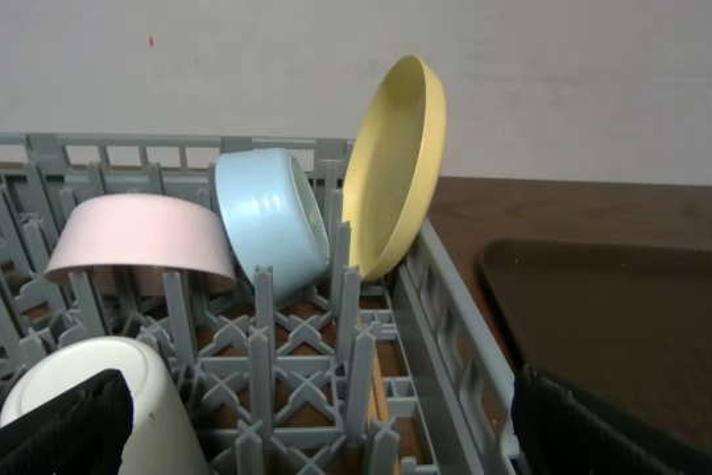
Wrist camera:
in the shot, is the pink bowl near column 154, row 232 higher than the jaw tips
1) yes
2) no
1) yes
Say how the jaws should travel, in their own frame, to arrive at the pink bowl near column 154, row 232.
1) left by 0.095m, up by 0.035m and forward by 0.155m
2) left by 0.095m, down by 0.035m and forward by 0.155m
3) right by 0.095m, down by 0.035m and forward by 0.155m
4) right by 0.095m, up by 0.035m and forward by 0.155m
2) left by 0.095m, down by 0.035m and forward by 0.155m
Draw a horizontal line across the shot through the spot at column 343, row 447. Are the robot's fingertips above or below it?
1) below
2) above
2) above
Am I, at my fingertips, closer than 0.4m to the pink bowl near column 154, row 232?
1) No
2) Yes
2) Yes
